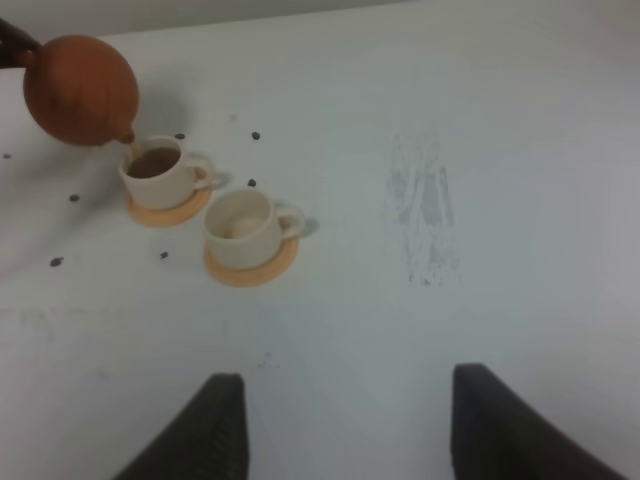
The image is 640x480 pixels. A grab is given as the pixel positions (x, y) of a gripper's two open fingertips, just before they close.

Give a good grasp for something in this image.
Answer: [[202, 259], [312, 216]]

